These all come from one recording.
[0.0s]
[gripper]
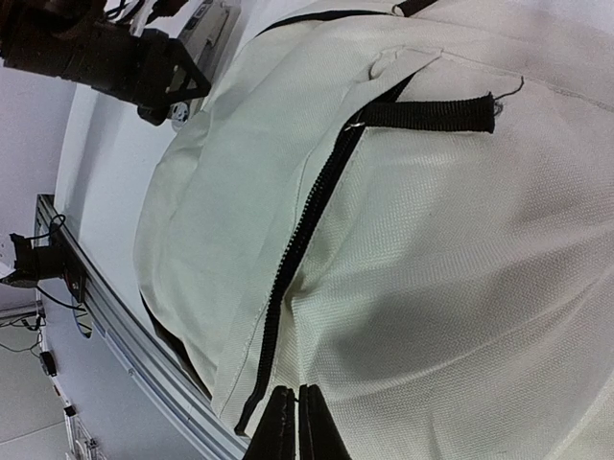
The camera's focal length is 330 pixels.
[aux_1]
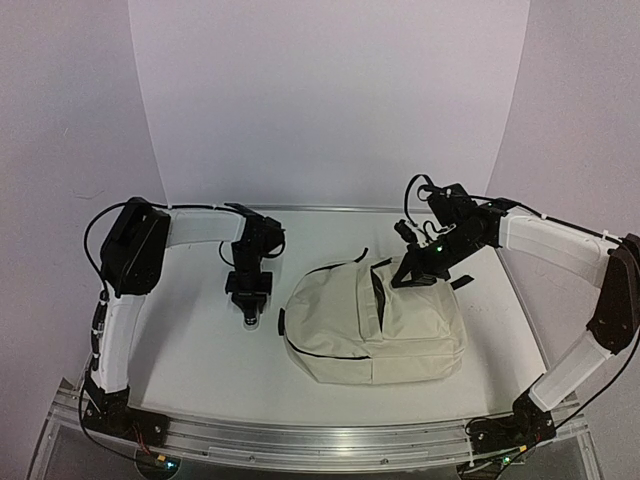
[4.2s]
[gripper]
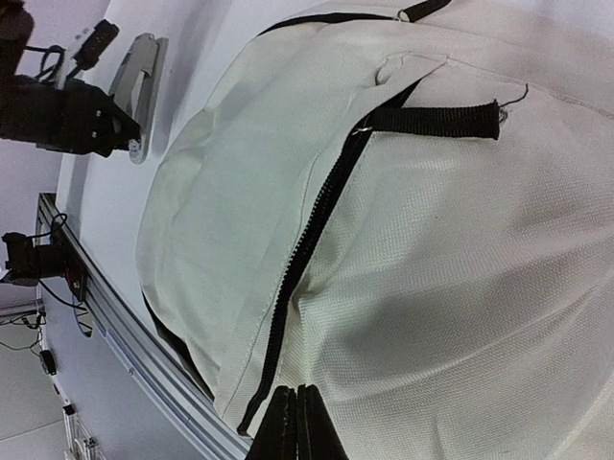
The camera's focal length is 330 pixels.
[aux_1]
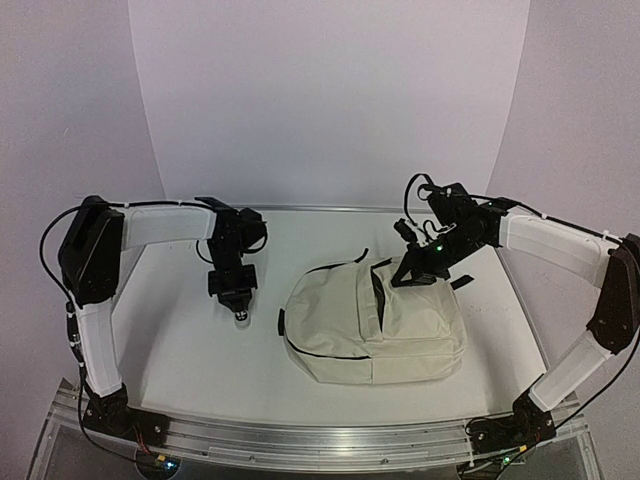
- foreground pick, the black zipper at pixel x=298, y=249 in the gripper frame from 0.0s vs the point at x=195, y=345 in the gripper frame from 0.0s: black zipper at pixel x=298, y=249 in the gripper frame from 0.0s
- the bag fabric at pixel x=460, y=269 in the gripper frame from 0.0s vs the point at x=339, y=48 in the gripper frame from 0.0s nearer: bag fabric at pixel x=460, y=269 in the gripper frame from 0.0s
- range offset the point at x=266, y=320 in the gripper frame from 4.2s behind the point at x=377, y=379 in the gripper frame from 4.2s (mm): 67
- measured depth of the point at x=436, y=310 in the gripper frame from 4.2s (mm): 88
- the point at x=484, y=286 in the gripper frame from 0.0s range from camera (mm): 80
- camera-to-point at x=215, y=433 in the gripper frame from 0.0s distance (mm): 336
